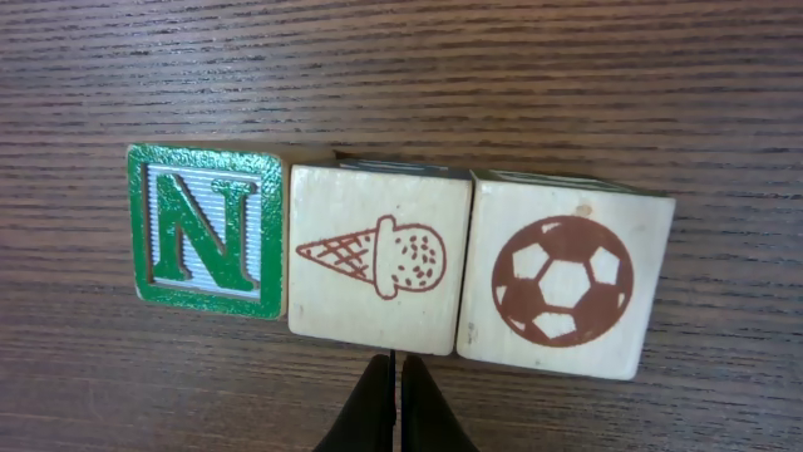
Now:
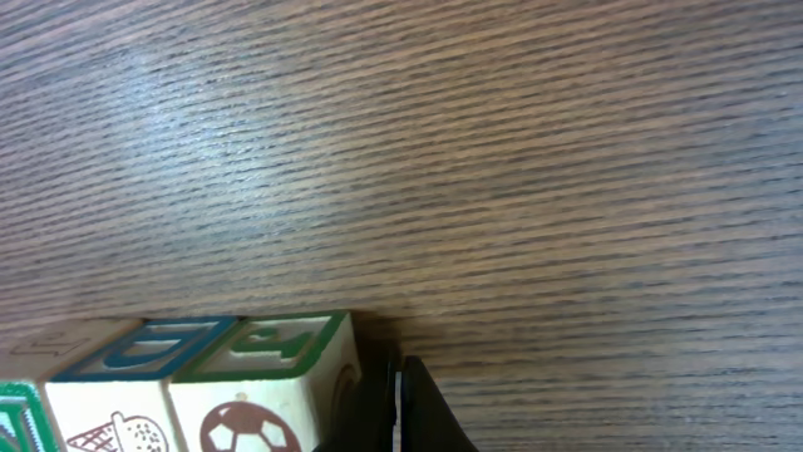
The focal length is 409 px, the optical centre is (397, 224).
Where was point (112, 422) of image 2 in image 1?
[375, 229]
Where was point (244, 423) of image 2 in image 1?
[569, 247]
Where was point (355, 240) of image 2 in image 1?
[644, 91]
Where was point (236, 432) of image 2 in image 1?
[553, 257]
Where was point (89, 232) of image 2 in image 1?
[295, 32]
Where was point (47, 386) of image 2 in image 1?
[294, 170]
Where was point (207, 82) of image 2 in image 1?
out of view
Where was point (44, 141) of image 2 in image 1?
out of view
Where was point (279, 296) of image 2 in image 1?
[523, 147]
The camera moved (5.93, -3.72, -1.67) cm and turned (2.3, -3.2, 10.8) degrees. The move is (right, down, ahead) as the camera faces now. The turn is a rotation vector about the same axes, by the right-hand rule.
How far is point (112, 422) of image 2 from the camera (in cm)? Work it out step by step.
Same point in image 1: (375, 229)
Lens distortion: small
Without the rotation = (375, 229) rotated by (-2.3, 3.2, -10.8) degrees = (401, 247)
Parallax in x = 401 - 112 = 289 px
Pixels from centre = 401 - 397 = 4 px
Depth = (focal length * move right - pixels from centre * move ahead) / parallax = (409 * 5.93 - 4 * (-1.67)) / 289 = (2425.37 - (-6.68)) / 289 = 2432.05 / 289 = 8.4 cm
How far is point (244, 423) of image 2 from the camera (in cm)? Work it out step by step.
Same point in image 1: (569, 247)
Lens distortion: small
Without the rotation = (569, 247) rotated by (-2.3, 3.2, -10.8) degrees = (600, 228)
Parallax in x = 600 - 244 = 356 px
Pixels from centre = 600 - 397 = 203 px
Depth = (focal length * move right - pixels from centre * move ahead) / parallax = (409 * 5.93 - 203 * (-1.67)) / 356 = (2425.37 - (-339.01)) / 356 = 2764.38 / 356 = 7.8 cm
